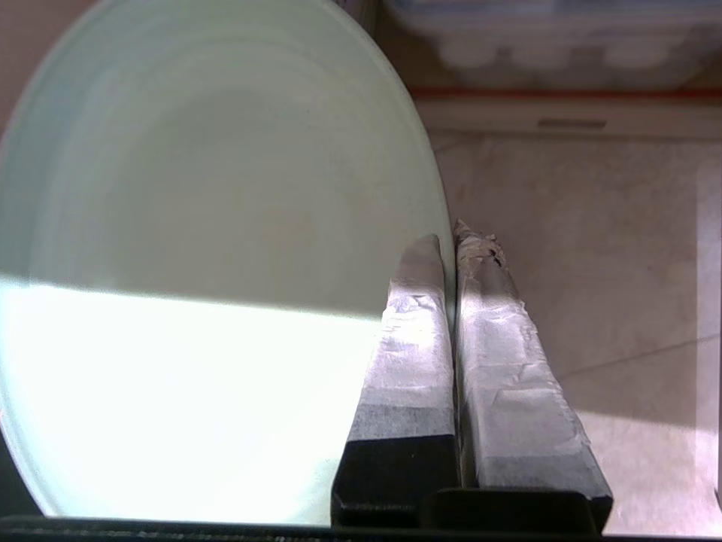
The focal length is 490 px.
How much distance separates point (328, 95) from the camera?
0.157 metres

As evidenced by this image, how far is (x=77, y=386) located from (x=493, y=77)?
449mm

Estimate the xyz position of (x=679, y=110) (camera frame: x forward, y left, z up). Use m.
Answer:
(0.431, -0.304, 0.154)

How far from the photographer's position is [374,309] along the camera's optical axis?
0.158 m

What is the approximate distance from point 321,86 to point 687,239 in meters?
0.555

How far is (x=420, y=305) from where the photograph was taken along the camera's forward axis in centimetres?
10.8

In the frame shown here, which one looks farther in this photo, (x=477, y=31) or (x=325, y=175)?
(x=477, y=31)

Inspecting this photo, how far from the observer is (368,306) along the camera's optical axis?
0.522ft

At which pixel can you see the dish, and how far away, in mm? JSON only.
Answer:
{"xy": [189, 264], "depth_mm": 191}

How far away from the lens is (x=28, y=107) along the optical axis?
18.2cm

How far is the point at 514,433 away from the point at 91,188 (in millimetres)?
188

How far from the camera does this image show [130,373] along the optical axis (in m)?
0.199

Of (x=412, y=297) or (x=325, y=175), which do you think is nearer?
(x=412, y=297)

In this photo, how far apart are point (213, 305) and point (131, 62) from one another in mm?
91

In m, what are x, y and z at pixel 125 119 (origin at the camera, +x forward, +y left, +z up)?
(0.190, 0.087, 0.057)

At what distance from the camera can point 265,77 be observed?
168mm

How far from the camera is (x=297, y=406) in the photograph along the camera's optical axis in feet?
0.566

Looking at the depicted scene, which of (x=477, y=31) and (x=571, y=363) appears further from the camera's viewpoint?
(x=571, y=363)
